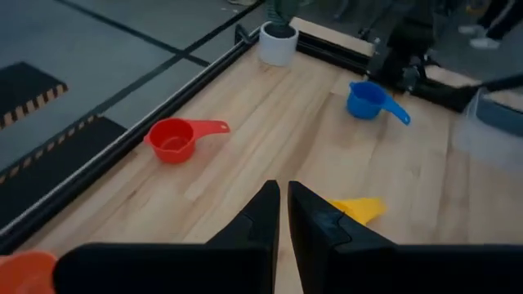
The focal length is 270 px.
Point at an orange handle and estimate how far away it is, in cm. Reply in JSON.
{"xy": [206, 127], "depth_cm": 46.7}
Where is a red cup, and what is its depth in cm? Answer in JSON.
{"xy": [175, 133], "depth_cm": 47.7}
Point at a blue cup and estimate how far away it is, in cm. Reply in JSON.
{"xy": [369, 100], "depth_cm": 60.0}
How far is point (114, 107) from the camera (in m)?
1.649
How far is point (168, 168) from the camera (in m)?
0.453
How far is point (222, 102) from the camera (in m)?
0.569
